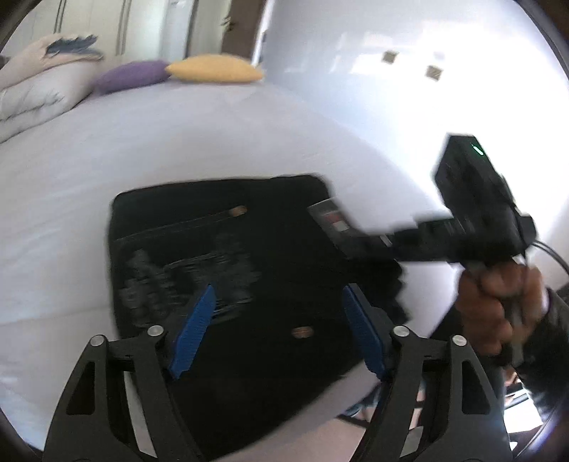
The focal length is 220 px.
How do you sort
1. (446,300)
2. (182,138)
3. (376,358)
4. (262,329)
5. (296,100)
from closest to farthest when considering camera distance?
(376,358) < (262,329) < (446,300) < (182,138) < (296,100)

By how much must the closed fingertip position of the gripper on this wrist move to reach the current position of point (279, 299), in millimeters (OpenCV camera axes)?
(-1, 31, 89)

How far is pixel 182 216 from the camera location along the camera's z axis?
0.839 feet

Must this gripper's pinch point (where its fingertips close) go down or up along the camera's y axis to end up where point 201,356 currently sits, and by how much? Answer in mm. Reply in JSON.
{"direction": "down", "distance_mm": 75}

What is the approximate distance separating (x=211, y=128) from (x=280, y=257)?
401 mm

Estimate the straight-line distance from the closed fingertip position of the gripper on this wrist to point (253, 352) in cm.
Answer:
9.3

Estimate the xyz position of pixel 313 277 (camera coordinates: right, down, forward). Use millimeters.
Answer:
(37, 48, 245)

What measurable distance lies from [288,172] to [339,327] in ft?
0.943

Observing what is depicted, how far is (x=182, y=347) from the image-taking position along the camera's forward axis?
73 millimetres

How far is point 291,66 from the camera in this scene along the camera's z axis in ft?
6.011

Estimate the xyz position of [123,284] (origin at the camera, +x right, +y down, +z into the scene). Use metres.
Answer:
(-0.164, 0.052, 0.183)

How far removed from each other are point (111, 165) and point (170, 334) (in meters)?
0.427

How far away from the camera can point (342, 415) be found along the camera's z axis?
6.26 inches

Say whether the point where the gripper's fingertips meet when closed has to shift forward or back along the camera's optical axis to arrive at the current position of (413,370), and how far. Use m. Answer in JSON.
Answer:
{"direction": "back", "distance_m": 0.076}

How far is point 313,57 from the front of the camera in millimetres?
1556

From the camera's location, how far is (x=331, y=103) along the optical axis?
1568 millimetres

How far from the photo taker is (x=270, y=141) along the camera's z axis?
1.574ft

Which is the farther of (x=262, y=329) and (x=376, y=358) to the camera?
(x=262, y=329)

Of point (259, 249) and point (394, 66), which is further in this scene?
point (394, 66)

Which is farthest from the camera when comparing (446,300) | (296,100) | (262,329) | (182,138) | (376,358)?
(296,100)

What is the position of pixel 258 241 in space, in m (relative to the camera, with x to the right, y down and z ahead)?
(-0.026, 0.008, 0.259)

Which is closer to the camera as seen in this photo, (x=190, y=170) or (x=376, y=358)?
(x=376, y=358)

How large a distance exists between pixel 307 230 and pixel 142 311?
0.218 metres

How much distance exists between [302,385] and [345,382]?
0.048 metres

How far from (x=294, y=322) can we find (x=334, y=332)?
0.146 feet

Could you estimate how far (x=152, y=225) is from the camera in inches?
9.29

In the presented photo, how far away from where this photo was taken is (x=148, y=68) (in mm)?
710
